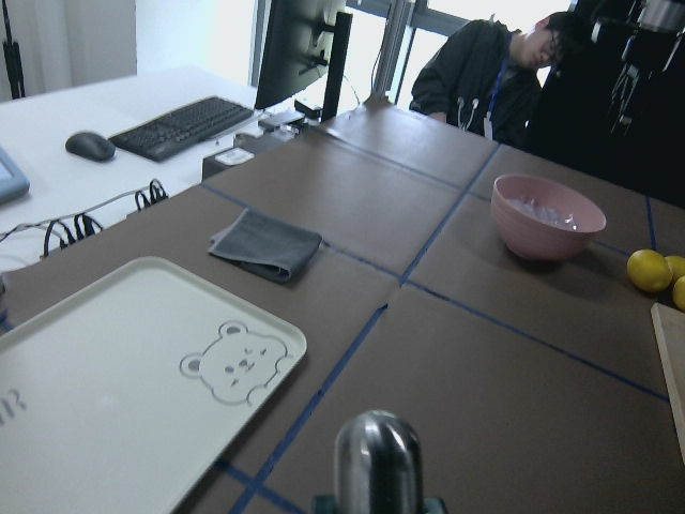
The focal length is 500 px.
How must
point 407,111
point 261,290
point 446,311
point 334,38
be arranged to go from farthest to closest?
point 407,111, point 334,38, point 446,311, point 261,290

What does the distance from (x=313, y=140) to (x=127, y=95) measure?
1.682ft

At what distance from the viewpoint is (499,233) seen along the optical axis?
79.2 centimetres

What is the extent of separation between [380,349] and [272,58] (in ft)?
2.044

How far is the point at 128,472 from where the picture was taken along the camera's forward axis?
410 mm

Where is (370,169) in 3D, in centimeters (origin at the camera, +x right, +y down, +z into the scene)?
(5.2, -16.9, 93.4)

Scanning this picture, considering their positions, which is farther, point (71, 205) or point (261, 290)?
point (71, 205)

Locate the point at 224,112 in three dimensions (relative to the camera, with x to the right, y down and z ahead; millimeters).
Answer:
(-275, -341, 1156)

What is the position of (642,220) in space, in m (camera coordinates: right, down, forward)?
(0.614, -0.082, 1.017)

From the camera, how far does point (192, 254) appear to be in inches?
25.34

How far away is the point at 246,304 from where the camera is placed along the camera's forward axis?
57.8cm

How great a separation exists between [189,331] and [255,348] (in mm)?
73

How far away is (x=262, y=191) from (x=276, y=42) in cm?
32.1

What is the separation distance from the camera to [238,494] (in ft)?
1.374

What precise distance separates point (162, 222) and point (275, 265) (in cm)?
17.8

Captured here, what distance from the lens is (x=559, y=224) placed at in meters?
0.823

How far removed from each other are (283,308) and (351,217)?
0.803 feet

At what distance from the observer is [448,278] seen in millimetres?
721

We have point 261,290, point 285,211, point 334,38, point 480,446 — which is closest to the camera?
point 480,446

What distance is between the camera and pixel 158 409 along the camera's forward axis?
1.511ft

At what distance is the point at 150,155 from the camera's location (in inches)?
37.94

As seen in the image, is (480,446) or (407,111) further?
(407,111)

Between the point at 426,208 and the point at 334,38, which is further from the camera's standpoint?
the point at 334,38
